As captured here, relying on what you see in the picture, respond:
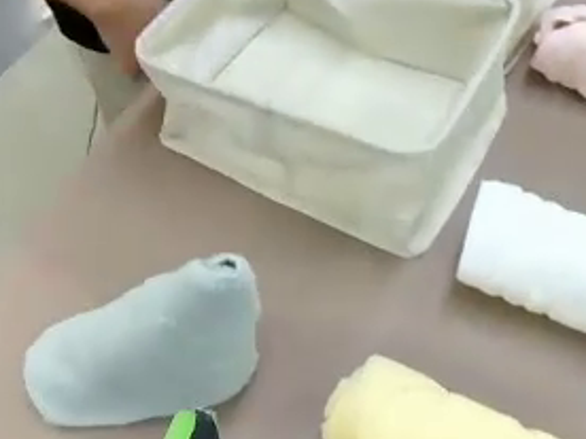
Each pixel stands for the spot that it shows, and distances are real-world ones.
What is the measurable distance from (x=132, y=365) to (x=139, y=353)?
1.5 centimetres

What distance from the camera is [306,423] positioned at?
1.910 feet

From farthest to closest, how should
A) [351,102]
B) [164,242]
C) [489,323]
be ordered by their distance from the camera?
[351,102], [164,242], [489,323]

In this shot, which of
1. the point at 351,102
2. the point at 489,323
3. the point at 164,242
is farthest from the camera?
the point at 351,102

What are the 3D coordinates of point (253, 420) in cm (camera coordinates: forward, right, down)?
(58.5, -3.3, 15.6)

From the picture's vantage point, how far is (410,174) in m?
0.562

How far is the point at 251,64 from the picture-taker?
2.523 feet

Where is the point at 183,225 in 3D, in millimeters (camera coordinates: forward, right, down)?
(682, -98, 6)

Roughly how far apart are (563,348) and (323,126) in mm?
269

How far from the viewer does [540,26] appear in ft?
2.331

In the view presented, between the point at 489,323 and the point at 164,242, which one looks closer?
the point at 489,323

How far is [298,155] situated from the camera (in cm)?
62.0

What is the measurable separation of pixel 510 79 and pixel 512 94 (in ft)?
0.073

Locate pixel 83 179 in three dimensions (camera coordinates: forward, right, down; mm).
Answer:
(717, -200, -38)

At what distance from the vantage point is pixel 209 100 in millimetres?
622

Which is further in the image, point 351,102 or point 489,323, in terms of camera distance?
point 351,102

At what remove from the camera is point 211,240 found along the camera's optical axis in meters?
0.673

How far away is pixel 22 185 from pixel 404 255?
1.395 meters

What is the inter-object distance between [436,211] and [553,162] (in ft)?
0.451

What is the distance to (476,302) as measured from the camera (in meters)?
0.627

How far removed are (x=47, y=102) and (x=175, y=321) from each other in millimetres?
1598

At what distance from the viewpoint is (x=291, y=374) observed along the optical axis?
604mm
